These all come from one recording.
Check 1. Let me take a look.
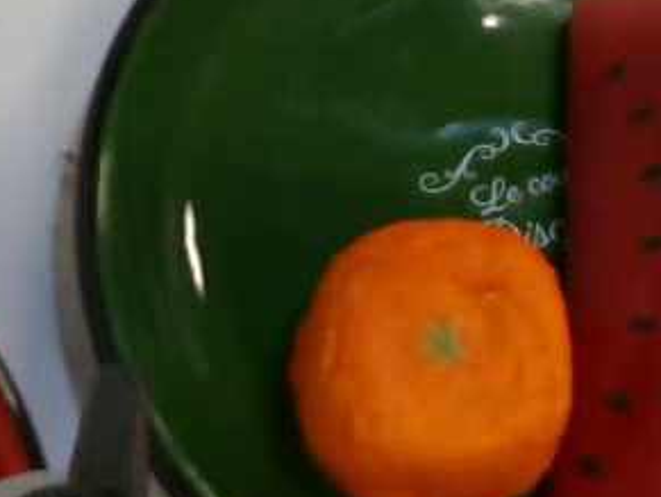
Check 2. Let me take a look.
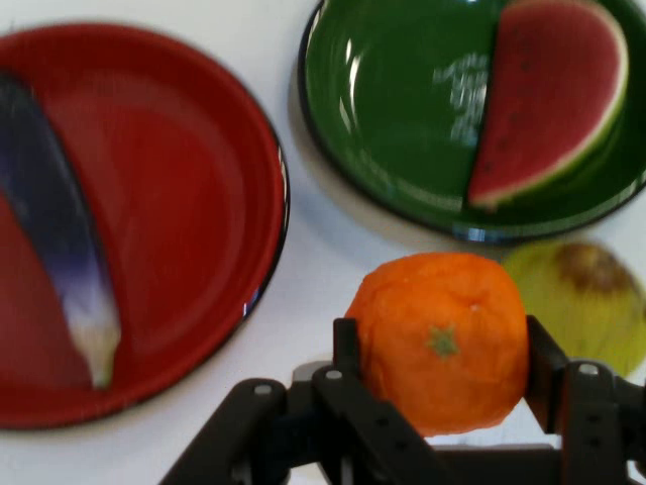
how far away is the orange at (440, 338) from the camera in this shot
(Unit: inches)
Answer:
6.2in
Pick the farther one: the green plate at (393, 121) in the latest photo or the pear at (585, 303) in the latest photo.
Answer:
the green plate
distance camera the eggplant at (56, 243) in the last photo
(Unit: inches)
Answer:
12.7in
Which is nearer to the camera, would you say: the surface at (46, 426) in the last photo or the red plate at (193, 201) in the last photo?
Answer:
the surface at (46, 426) in the last photo
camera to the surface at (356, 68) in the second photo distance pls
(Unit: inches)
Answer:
15.6in
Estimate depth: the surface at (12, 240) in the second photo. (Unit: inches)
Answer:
13.9in
